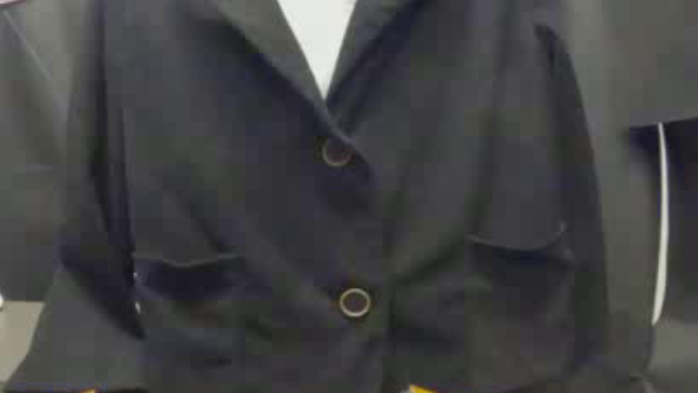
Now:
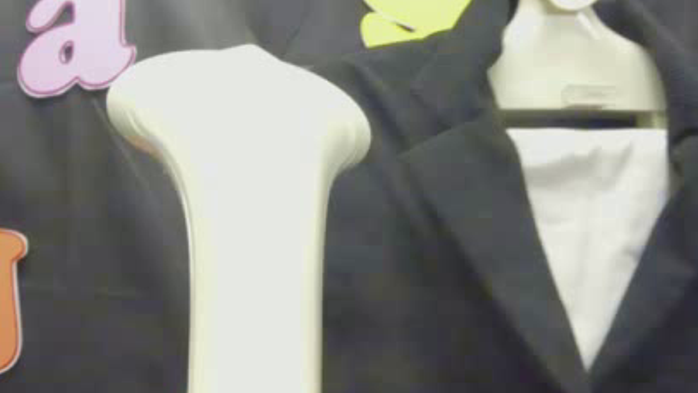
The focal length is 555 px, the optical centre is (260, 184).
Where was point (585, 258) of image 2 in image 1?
[314, 8]
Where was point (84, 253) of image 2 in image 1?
[0, 139]
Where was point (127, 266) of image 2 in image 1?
[33, 142]
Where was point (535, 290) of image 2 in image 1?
[264, 15]
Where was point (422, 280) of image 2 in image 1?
[187, 21]
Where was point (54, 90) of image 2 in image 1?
out of view
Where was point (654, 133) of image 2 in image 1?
out of view
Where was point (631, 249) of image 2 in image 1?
out of view
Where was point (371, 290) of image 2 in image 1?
[156, 34]
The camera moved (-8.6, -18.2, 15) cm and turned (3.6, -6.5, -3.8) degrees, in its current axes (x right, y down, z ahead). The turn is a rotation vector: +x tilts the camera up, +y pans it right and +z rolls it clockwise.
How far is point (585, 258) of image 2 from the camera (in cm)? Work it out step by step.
In image 1: (314, 8)
Lens distortion: too large to triangulate
Depth ~ 27.7 cm
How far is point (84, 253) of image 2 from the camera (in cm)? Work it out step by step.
In image 1: (0, 139)
Lens distortion: too large to triangulate
Depth ~ 77.5 cm
